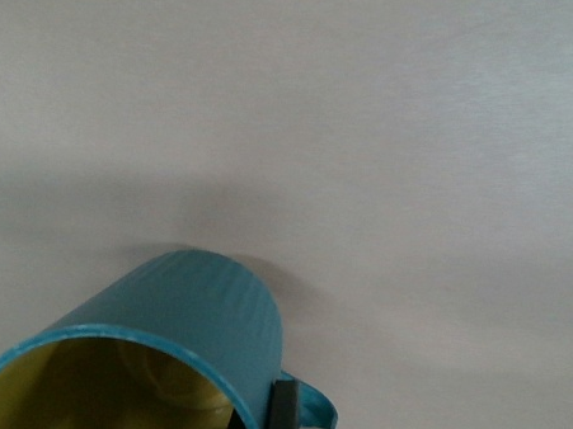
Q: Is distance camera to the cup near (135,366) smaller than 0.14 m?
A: no
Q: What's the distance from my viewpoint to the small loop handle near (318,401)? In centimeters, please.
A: about 19.6 cm
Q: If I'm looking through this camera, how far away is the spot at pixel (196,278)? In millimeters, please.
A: about 179 mm
